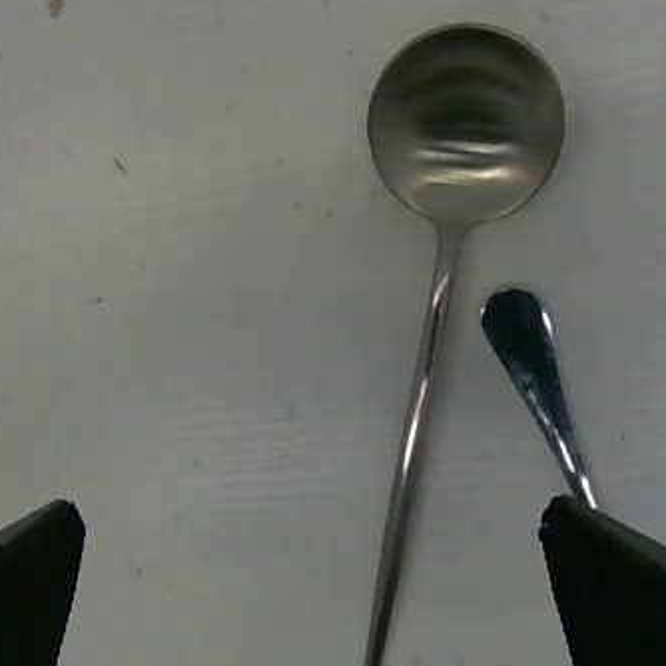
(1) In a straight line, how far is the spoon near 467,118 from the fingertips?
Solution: 0.104 meters.
